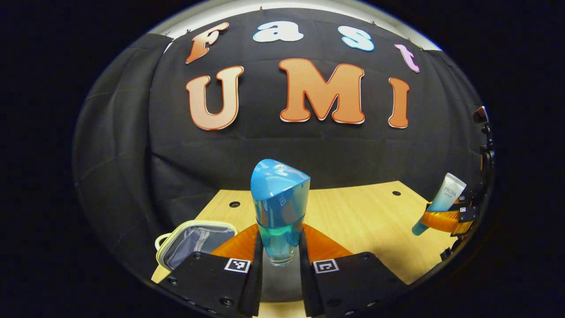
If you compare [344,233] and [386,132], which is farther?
[386,132]

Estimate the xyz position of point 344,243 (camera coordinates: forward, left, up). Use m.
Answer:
(0.377, -0.214, -0.317)

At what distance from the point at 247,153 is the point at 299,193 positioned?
61.5 cm

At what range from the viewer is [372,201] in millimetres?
595

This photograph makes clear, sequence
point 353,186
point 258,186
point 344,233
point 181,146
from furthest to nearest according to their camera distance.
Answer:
point 353,186
point 181,146
point 344,233
point 258,186

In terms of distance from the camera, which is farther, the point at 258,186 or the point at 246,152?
the point at 246,152

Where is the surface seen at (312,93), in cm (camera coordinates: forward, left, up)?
(52.4, -12.8, 32.9)

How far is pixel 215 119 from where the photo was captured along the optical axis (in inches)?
23.28

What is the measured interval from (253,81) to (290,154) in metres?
0.418

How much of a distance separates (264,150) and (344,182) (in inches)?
19.28

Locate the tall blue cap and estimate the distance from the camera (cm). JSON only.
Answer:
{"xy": [279, 207], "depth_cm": 8.3}

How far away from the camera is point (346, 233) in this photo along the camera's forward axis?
1.382ft

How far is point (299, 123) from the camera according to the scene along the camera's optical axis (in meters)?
0.595

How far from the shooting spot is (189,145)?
643mm

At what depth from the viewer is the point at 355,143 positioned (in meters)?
0.632

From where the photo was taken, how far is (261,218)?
3.61 inches

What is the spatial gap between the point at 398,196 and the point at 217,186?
41.95 inches

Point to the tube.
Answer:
[441, 200]

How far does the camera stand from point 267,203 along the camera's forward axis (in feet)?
0.266
